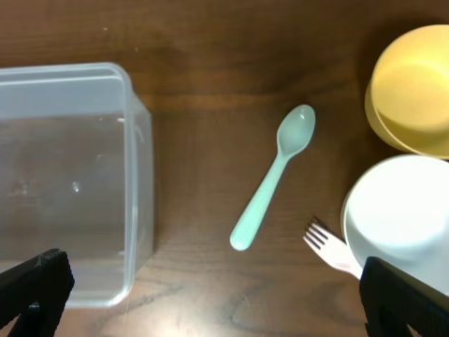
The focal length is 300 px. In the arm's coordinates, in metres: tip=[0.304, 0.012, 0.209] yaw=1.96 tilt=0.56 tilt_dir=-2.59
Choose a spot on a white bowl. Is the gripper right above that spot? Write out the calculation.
White bowl: pixel (421, 225)
Spot straight below the gripper: (233, 227)
Gap right in the picture ≈ 0.184 m
Gap up in the picture ≈ 0.005 m
Picture right, in the arm's axes = (cos(yaw), sin(yaw)) = (cos(1.96), sin(1.96)) = (-0.379, 0.925)
Picture up, in the arm's axes = (-sin(yaw), cos(yaw)) = (-0.925, -0.379)
Move = gap right * picture right + gap up * picture up = 0.184 * (-0.379, 0.925) + 0.005 * (-0.925, -0.379) = (-0.074, 0.168) m
Target = tip + move = (0.304, 0.012) + (-0.074, 0.168) = (0.230, 0.180) m
Length of the move = sqrt((-0.074)^2 + 0.168^2) = 0.184 m
Lined up (within 0.02 m)? 0.184 >= 0.02, so no
